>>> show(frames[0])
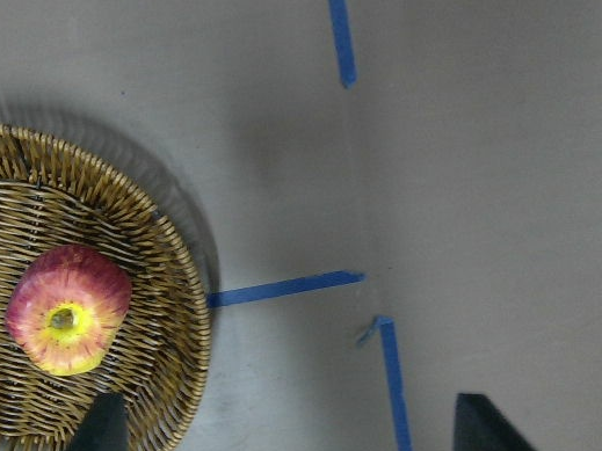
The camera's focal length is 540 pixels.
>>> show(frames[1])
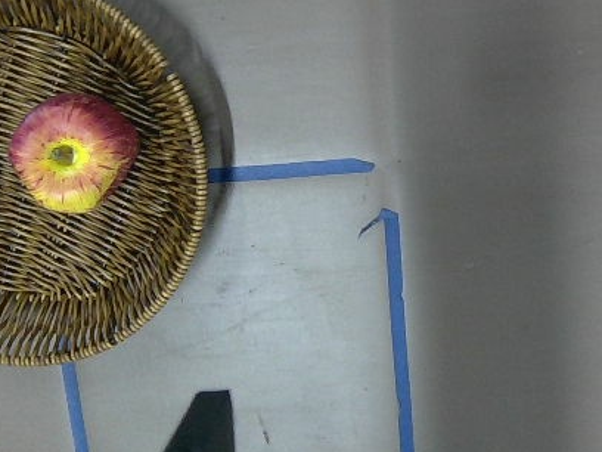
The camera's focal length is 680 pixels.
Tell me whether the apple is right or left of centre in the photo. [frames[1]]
Left
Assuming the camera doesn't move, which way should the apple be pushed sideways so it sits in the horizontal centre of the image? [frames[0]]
Right
